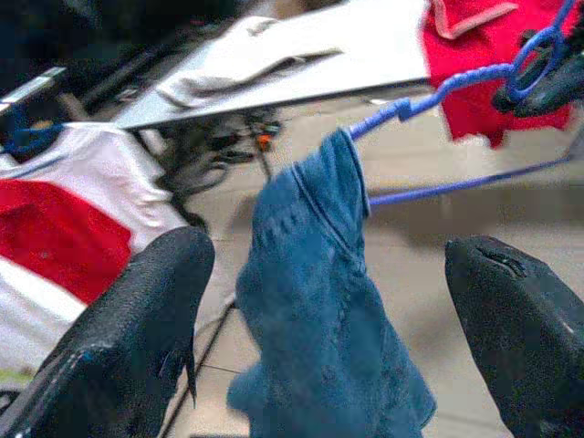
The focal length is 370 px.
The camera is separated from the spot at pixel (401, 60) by 29.2 in.
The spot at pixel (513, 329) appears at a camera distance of 2.8 in.
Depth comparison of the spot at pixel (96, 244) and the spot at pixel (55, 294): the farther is the spot at pixel (96, 244).
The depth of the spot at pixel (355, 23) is 39.4 in.
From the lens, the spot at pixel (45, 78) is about 30.8 in away.
